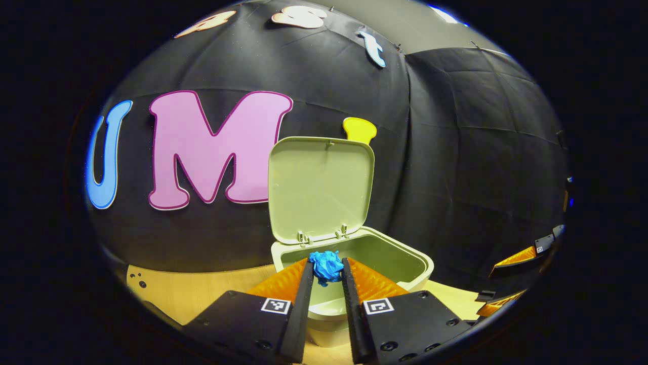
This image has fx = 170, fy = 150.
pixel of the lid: column 320, row 185
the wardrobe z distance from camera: No wardrobe in view.
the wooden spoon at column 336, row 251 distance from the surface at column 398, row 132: No wooden spoon visible.
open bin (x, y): column 405, row 253
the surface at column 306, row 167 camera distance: 9.6in.
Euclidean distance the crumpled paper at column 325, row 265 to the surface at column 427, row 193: 30.2in.
